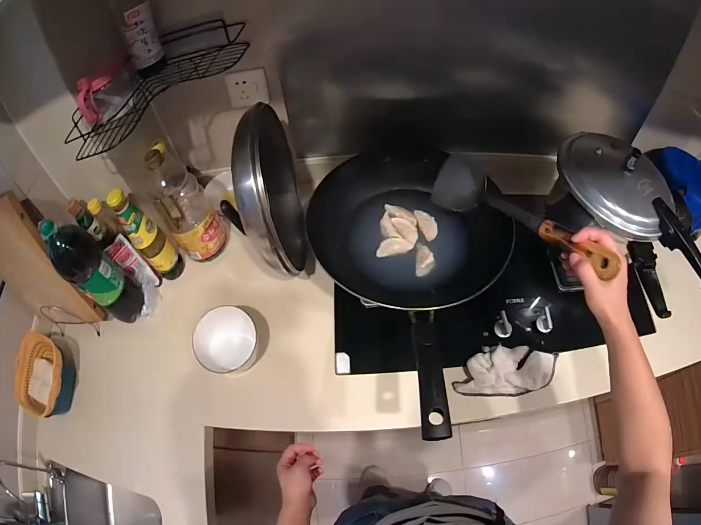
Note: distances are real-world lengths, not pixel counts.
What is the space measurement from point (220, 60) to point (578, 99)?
0.882 meters

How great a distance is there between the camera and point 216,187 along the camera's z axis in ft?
2.693

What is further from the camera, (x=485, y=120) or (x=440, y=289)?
(x=485, y=120)

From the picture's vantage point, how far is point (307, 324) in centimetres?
66.2

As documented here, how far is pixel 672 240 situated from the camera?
1.338ft

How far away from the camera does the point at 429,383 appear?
15.86 inches

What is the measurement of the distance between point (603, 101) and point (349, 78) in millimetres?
718

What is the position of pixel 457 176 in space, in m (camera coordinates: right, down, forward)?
(0.184, -0.151, 0.577)

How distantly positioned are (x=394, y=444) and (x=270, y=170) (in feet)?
3.560

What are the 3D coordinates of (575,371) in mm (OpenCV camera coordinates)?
(432, 216, 557)

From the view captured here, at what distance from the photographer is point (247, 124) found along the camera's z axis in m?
0.495

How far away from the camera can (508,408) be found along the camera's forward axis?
1.781 ft

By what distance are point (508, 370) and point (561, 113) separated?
0.681m

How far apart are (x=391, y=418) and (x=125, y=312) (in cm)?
61.1

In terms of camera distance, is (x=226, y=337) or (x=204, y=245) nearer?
(x=226, y=337)

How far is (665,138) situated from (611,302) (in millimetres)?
740

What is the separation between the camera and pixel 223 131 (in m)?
0.722

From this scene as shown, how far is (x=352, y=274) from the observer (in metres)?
0.615

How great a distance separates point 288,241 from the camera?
0.780 meters

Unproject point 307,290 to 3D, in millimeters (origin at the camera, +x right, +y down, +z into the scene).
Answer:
(-86, 55, 706)
